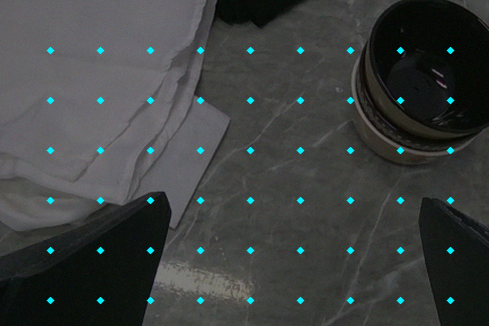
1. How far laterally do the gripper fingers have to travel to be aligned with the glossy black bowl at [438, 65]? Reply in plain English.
Just about 0.11 metres to the right.
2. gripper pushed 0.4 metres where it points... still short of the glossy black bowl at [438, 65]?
no
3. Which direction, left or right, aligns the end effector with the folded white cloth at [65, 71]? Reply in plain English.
Left!
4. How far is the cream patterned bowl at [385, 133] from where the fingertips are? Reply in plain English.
That's about 0.20 metres.
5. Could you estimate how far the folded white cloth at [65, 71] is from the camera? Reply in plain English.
Maybe 0.35 metres.
